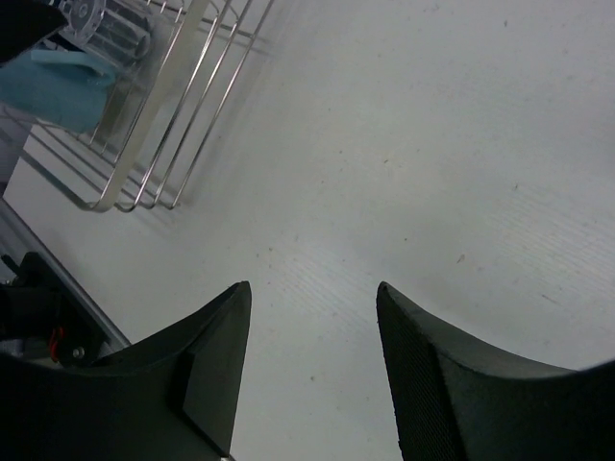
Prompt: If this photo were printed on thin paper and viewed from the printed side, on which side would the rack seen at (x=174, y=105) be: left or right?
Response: left

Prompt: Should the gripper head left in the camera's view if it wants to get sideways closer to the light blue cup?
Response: yes

